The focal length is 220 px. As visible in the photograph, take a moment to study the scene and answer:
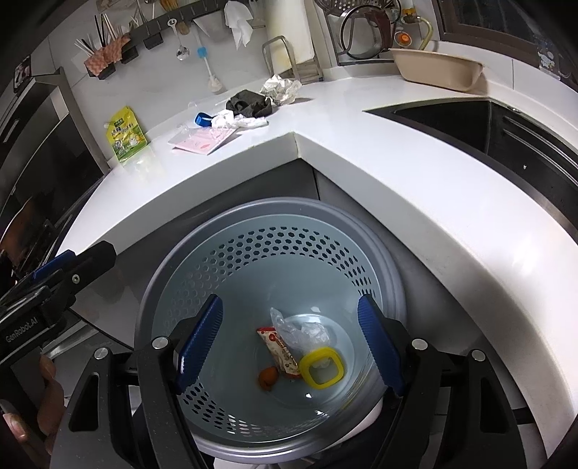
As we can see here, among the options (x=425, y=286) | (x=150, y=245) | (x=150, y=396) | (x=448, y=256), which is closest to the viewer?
(x=150, y=396)

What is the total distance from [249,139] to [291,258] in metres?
0.17

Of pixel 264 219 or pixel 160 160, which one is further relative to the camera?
pixel 160 160

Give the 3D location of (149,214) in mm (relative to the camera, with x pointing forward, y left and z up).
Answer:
(221, 164, 37)

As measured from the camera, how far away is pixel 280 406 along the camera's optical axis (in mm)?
309

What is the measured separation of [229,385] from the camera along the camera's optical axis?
0.912 feet

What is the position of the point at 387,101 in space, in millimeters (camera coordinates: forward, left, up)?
(251, -143, 211)

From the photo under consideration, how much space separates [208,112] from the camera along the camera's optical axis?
58.6 centimetres

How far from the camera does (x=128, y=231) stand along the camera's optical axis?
220 mm

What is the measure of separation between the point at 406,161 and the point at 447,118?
0.15 m

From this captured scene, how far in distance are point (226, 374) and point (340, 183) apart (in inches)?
12.25

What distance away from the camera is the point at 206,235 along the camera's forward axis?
0.27 meters

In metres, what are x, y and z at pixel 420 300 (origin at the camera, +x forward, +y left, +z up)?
(0.153, -0.105, -0.044)

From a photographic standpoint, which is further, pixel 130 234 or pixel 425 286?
pixel 130 234

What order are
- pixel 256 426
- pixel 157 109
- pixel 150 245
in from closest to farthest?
pixel 256 426 < pixel 150 245 < pixel 157 109

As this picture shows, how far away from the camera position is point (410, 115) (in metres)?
0.20

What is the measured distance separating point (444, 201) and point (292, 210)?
0.550 ft

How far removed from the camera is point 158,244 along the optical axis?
0.26m

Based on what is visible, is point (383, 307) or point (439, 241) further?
point (383, 307)

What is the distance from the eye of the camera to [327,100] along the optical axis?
0.30 meters

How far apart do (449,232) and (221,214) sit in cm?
23.9

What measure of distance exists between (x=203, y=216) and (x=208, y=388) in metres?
0.22

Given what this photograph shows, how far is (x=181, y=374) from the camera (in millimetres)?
61
